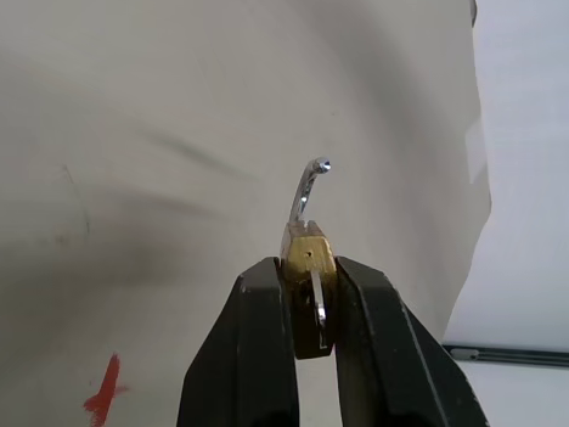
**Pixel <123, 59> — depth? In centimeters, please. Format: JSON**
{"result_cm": 11.8}

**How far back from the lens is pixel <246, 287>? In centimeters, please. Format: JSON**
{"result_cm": 8.2}

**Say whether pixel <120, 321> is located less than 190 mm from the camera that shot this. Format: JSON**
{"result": true}

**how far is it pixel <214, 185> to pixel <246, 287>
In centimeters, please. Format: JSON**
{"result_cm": 6.6}

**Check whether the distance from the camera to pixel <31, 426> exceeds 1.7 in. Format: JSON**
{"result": true}

